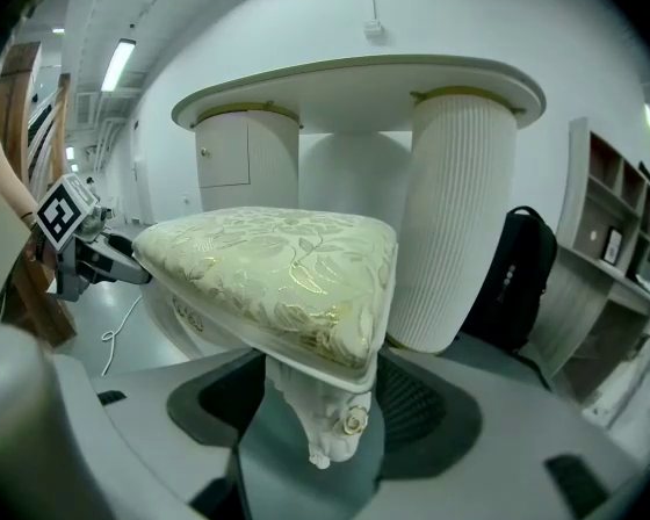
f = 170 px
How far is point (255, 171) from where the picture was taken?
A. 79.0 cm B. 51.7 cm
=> B
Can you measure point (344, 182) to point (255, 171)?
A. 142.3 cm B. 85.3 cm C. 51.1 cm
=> C
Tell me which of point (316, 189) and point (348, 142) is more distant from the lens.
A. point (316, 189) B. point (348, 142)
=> A
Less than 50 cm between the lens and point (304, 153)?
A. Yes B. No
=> B
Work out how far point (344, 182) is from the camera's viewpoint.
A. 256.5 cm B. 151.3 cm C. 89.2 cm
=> C
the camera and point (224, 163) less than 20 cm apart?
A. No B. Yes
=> A
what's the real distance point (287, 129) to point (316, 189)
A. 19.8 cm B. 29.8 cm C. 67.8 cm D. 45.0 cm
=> D
